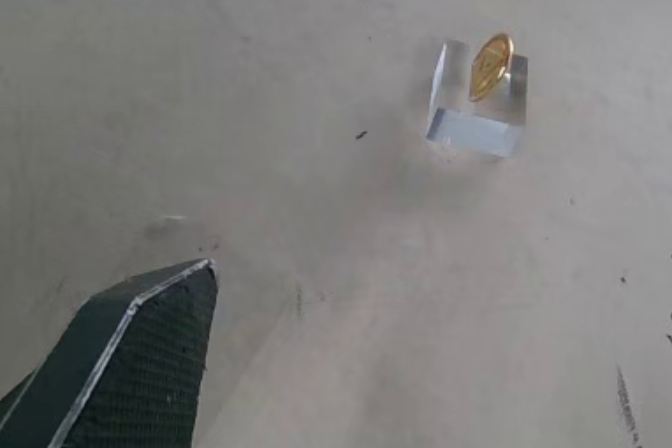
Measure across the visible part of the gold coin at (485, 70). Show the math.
True size: about 1.9 cm
Edge pixels: (470, 90), (510, 39)
Apparent size = sqrt((510 - 470)^2 + (90 - 39)^2) = 65 px
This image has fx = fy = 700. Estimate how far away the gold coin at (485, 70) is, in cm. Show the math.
Depth = focal length * true size / apparent size = 700 * 1.9 / 65 = 20.5 cm
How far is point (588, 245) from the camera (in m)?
0.194
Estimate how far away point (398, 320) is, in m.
0.173
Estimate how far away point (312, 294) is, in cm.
17.2
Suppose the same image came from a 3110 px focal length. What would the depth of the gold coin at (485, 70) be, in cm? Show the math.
Depth = focal length * true size / apparent size = 3110 * 1.9 / 65 = 90.9 cm
